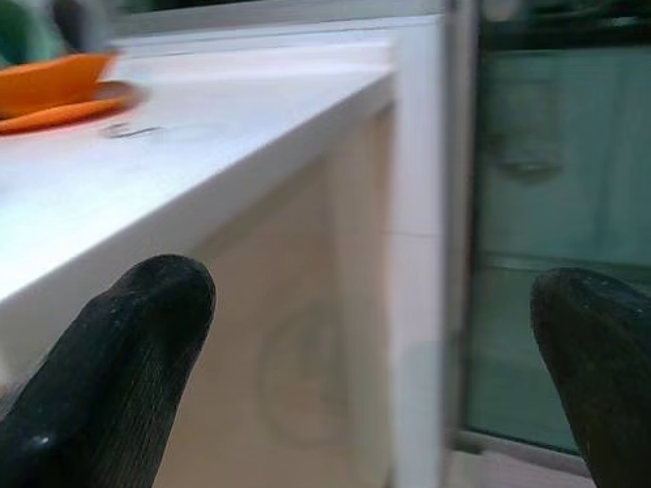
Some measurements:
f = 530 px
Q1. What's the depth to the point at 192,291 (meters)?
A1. approx. 0.092 m

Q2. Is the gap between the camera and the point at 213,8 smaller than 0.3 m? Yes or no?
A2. no

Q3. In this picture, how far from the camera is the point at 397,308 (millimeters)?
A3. approx. 782 mm

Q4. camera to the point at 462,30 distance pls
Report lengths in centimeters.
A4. approx. 69.9 cm

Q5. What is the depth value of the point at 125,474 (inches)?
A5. approx. 2.7 in

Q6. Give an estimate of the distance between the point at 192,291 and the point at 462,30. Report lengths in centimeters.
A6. approx. 70.4 cm

